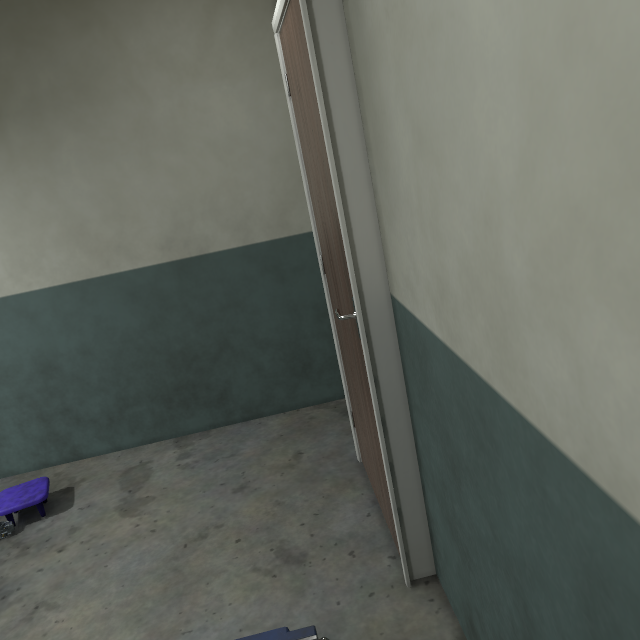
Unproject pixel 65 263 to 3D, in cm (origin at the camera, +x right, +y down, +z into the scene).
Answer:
(-144.9, -32.2, 341.9)

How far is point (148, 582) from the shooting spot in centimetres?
249.9

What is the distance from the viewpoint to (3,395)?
3.573 metres

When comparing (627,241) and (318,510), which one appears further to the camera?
(318,510)

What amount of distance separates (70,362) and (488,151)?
3.215 metres

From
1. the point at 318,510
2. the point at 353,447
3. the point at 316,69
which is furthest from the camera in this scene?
the point at 353,447

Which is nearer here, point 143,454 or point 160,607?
point 160,607

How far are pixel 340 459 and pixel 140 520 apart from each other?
104.2 cm

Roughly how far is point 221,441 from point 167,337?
0.705m

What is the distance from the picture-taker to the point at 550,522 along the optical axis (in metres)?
1.004

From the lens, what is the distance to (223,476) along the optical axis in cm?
321.1

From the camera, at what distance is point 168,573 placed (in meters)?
2.529

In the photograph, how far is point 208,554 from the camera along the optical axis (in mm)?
2600

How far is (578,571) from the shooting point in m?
0.934

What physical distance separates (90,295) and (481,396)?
282.2cm

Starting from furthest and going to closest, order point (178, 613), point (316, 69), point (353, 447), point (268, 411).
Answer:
point (268, 411) → point (353, 447) → point (178, 613) → point (316, 69)

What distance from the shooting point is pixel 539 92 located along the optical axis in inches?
28.81

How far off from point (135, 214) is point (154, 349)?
807mm

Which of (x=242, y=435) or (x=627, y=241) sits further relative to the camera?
(x=242, y=435)

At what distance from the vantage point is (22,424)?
3.635m

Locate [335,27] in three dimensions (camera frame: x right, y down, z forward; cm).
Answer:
(4.4, -82.3, 168.9)

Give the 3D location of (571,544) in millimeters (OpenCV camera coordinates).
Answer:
(393, 351, 938)

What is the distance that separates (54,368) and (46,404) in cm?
23.8
